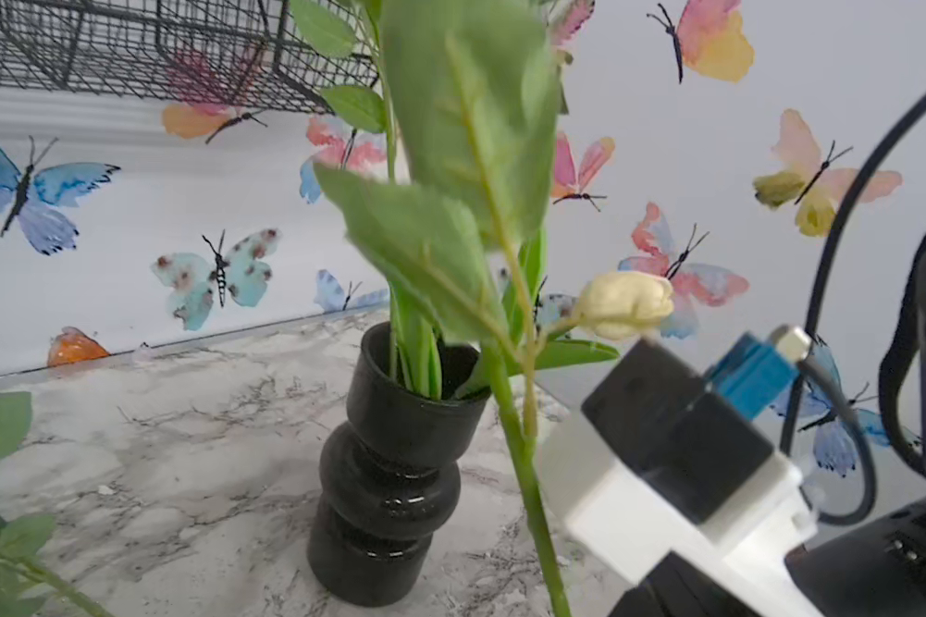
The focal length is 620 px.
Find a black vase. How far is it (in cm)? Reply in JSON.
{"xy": [392, 484], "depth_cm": 41.5}
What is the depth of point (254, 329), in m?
0.728
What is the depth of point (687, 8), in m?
0.674
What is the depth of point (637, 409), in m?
0.136
